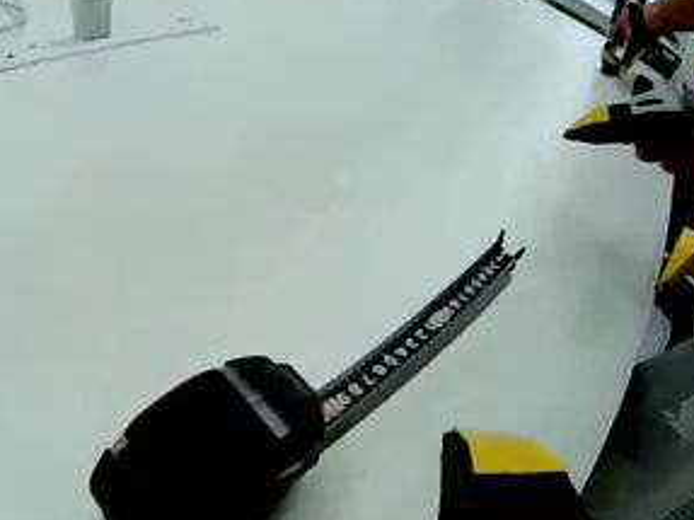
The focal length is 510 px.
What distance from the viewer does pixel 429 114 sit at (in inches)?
21.39

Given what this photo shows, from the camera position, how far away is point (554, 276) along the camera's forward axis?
40.1 cm

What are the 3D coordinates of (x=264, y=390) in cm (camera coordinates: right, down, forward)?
(-2.4, 4.2, 16.0)

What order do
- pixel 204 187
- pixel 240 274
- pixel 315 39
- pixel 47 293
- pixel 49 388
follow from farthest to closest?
pixel 315 39, pixel 204 187, pixel 240 274, pixel 47 293, pixel 49 388

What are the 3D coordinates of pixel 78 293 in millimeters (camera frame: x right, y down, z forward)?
(-145, 22, 255)

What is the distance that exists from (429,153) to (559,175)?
17.7cm

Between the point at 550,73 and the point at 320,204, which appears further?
the point at 550,73

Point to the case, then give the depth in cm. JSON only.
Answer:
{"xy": [216, 460], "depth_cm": 14.2}

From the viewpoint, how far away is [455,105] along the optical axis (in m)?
0.587

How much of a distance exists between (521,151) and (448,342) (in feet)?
1.030

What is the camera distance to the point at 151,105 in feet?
1.340

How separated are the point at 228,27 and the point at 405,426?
20.61 inches

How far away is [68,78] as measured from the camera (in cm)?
40.6

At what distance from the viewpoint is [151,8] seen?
1.902 ft

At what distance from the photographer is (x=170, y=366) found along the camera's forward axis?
0.246 m

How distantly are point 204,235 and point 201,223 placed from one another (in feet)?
0.035

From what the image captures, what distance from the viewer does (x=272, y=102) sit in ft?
1.532

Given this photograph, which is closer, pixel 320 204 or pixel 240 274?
pixel 240 274
